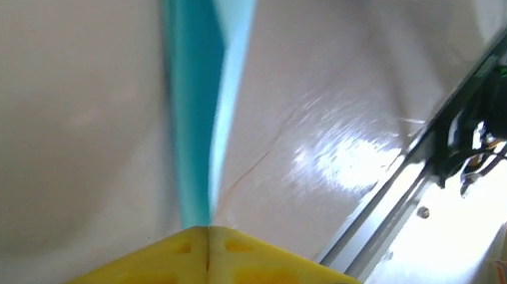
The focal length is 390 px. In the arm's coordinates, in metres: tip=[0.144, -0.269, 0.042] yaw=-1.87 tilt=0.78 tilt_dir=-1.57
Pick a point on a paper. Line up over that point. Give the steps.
Paper: pixel (197, 62)
Going straight down, the gripper lands at: (137, 203)
Gap right in the picture: about 0.020 m
Gap up in the picture: about 0.040 m
Picture right, in the arm's axes = (cos(yaw), sin(yaw)) = (cos(-1.87), sin(-1.87)) = (-0.295, -0.956)
Picture up, in the arm's axes = (-sin(yaw), cos(yaw)) = (0.956, -0.295)
Move = gap right * picture right + gap up * picture up = 0.020 * (-0.295, -0.956) + 0.040 * (0.956, -0.295) = (0.032, -0.031) m
Target = tip + move = (0.144, -0.269) + (0.032, -0.031) = (0.176, -0.300) m
Distance to move = sqrt(0.032^2 + (-0.031)^2) = 0.045 m
Lined up before moving (within 0.02 m)? 0.045 >= 0.02, so no
